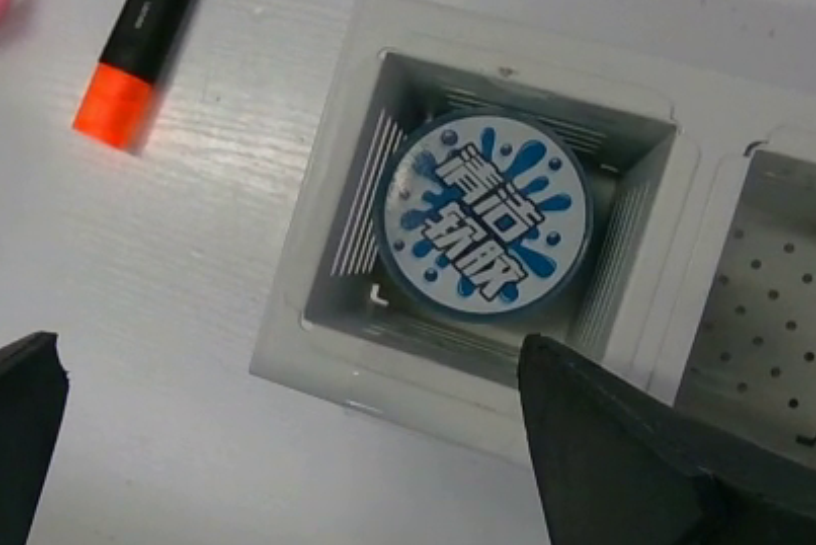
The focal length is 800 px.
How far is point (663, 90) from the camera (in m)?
0.188
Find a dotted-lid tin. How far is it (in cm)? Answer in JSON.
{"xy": [484, 213], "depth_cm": 23.1}
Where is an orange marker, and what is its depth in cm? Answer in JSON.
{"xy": [146, 31], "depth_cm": 34.2}
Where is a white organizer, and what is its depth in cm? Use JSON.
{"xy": [322, 319], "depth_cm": 21.7}
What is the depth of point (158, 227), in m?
0.355
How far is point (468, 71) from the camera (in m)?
0.200
